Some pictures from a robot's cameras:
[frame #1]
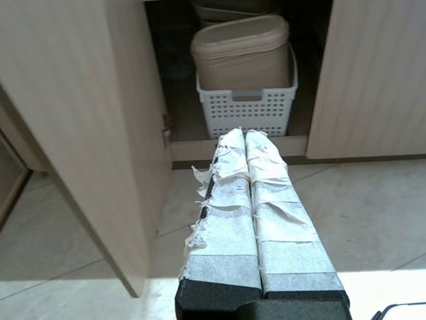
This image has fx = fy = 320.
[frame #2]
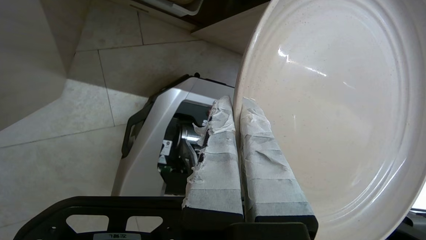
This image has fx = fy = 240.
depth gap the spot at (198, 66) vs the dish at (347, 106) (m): 0.942
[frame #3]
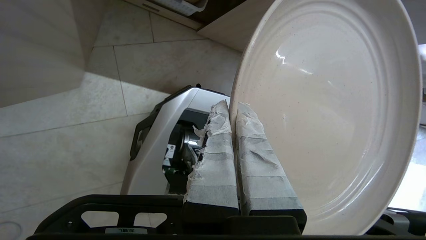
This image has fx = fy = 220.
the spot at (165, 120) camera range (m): 0.867
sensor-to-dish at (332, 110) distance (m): 0.177
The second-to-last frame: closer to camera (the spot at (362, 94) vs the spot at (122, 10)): spot at (362, 94)
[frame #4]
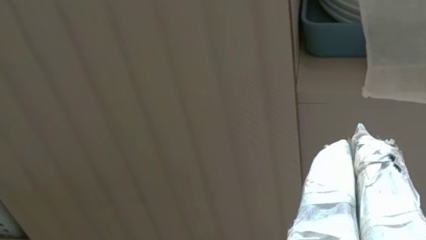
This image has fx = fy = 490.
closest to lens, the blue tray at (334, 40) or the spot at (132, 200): blue tray at (334, 40)
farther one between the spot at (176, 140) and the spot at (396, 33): spot at (176, 140)
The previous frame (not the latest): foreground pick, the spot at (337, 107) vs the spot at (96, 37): spot at (337, 107)
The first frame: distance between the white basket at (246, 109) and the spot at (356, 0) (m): 0.352
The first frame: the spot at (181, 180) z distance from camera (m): 0.972
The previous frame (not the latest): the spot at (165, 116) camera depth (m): 0.868
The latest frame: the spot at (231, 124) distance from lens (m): 0.529
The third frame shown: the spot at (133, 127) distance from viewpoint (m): 1.050
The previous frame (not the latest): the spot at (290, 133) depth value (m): 0.168
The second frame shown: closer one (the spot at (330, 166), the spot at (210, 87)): spot at (330, 166)
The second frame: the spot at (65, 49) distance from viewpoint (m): 0.757
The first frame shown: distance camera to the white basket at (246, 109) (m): 0.851
